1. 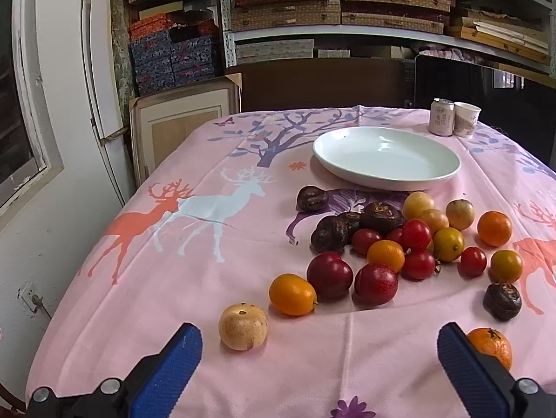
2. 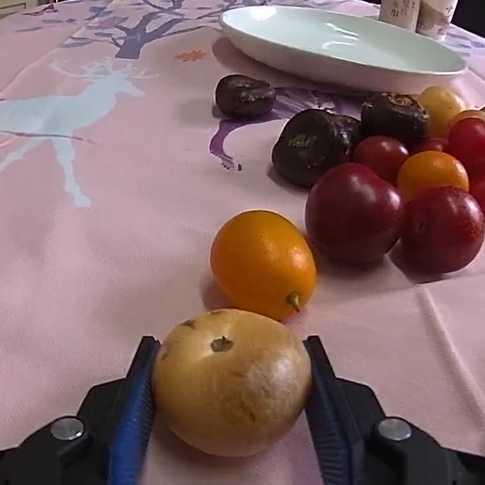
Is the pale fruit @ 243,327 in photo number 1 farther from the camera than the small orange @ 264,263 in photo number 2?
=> Yes
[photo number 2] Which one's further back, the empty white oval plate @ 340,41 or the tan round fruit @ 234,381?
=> The empty white oval plate
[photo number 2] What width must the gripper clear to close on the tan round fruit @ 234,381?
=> 3.8 centimeters
